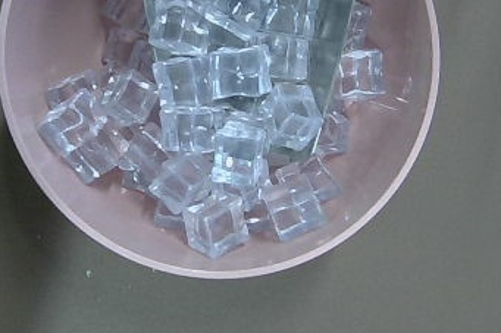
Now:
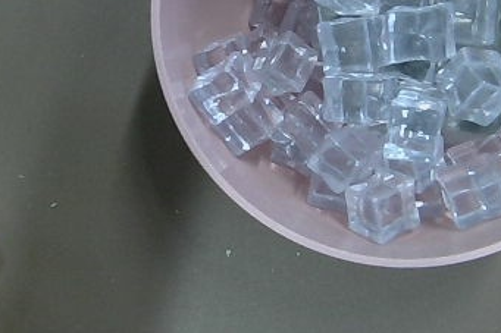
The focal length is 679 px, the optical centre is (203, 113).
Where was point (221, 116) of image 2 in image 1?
[70, 148]
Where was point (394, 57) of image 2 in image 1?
[220, 93]
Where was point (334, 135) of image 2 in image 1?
[171, 163]
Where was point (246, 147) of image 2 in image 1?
[96, 175]
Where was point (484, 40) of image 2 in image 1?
[296, 76]
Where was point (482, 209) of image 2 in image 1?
[302, 222]
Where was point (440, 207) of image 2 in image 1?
[268, 222]
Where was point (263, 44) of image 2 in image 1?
[111, 79]
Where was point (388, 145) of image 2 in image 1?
[216, 171]
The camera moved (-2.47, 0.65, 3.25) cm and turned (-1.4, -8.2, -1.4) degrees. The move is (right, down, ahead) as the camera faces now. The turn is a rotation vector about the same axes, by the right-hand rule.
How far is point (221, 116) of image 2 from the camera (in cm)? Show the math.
Same point in image 1: (70, 148)
Lens distortion: small
With the camera's turn undone = (70, 148) rotated by (1.4, 8.2, 1.4) degrees = (168, 129)
Parallax in x = 168 - 221 = -53 px
Pixels from centre = 168 - 203 = -35 px
Depth = (focal length × move right - pixels from centre × move ahead) / parallax = (679 × (-2.47) - (-35) × 3.25) / (-53) = (-1677.13 - (-113.75)) / (-53) = -1563.38 / (-53) = 29.5 cm
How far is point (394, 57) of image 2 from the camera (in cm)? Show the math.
Same point in image 1: (220, 93)
Lens distortion: small
With the camera's turn undone = (220, 93) rotated by (1.4, 8.2, 1.4) degrees = (319, 78)
Parallax in x = 319 - 394 = -75 px
Pixels from centre = 319 - 203 = 116 px
Depth = (focal length × move right - pixels from centre × move ahead) / parallax = (679 × (-2.47) - 116 × 3.25) / (-75) = (-1677.13 - 377) / (-75) = -2054.13 / (-75) = 27.4 cm
